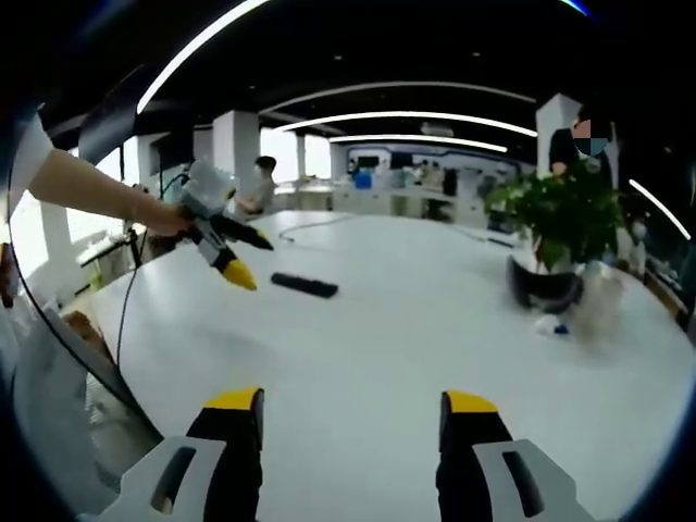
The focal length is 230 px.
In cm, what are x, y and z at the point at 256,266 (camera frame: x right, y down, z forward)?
(-23.4, -3.3, 54.2)

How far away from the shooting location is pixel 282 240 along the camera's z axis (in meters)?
0.736

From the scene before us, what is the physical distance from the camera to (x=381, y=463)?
0.151 meters

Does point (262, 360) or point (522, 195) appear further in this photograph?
point (522, 195)

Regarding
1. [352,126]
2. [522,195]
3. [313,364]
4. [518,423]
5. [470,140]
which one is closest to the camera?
[518,423]

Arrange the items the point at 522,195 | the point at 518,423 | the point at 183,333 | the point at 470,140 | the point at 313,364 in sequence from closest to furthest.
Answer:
the point at 518,423
the point at 313,364
the point at 183,333
the point at 522,195
the point at 470,140

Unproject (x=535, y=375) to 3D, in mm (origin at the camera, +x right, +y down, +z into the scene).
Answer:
(247, 127, 211)

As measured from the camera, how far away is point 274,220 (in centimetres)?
108.8

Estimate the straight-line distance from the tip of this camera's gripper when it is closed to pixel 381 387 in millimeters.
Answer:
124

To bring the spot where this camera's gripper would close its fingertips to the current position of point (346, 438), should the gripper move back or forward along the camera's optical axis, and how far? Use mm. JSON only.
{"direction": "forward", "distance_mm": 48}

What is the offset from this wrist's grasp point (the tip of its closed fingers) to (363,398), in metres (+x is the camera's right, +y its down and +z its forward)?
(0.003, 0.069, 0.091)

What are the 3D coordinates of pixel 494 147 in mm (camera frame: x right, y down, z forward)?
(3503, -3231, 4069)

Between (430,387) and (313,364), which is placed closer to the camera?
(430,387)

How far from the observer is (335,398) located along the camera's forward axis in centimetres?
21.9

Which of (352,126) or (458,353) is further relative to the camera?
(352,126)

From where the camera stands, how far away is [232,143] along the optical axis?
2973mm

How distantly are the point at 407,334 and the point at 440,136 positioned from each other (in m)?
5.904

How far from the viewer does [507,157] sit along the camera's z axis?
4.023 metres

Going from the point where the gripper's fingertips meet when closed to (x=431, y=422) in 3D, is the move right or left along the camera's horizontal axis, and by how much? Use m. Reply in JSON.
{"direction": "right", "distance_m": 0.069}

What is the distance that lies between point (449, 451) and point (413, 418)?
0.145m

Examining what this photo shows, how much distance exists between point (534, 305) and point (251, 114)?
4.575 m

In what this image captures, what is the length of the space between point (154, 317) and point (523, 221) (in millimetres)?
785

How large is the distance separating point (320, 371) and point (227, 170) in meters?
4.111

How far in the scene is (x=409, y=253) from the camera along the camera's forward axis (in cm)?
61.4

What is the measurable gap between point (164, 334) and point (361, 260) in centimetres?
46.6

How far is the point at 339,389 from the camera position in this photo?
23.0 centimetres

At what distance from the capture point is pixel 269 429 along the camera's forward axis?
180mm
